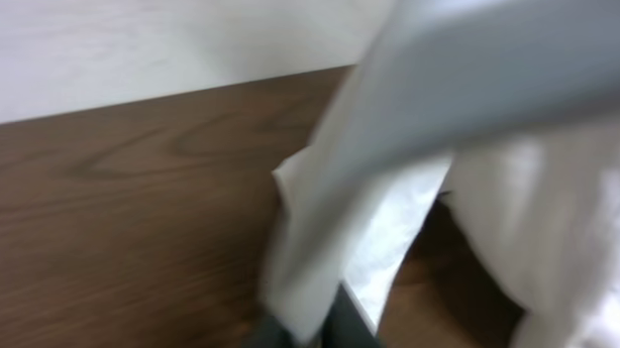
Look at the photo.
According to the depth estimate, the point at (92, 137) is 347 millimeters from the camera.
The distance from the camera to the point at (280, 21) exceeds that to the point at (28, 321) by 217 millimeters.
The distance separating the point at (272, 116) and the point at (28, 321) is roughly 301 millimeters.
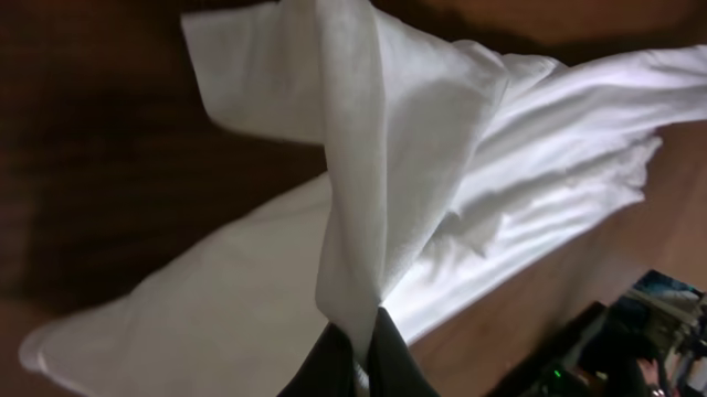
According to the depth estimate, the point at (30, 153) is 130 millimeters from the camera.
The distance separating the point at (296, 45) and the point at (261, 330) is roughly 154 millimeters.
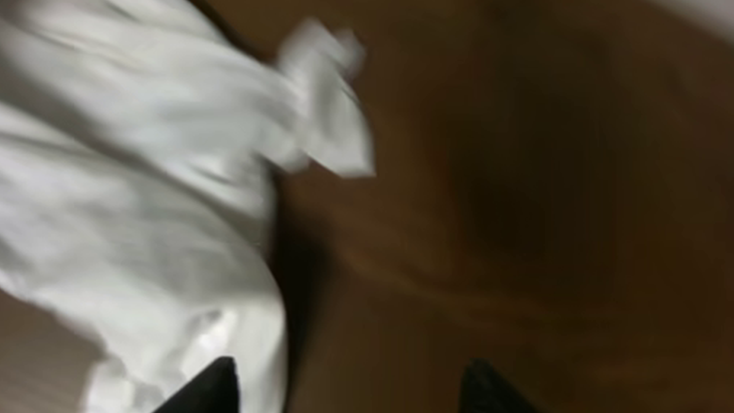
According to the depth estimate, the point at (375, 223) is 361 millimeters from the camera.
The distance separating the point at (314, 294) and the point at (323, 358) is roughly 46 millimeters.
